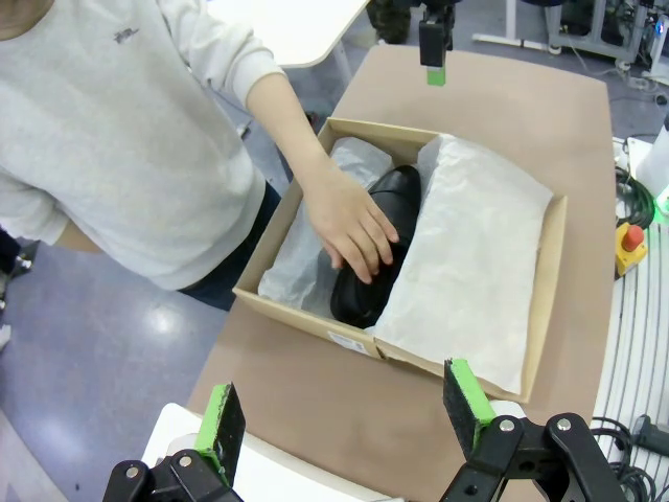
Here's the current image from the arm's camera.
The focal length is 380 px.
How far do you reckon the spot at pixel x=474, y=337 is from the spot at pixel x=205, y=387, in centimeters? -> It comes to 42.8 centimeters.
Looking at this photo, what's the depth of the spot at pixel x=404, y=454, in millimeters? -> 468 millimeters, roughly.
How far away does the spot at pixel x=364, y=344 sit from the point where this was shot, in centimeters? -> Somewhere near 47.0 centimeters.
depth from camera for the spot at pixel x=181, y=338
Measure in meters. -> The depth is 1.771 meters.
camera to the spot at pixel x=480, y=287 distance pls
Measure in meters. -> About 0.484 meters.
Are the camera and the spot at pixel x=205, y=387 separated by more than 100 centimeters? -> No.
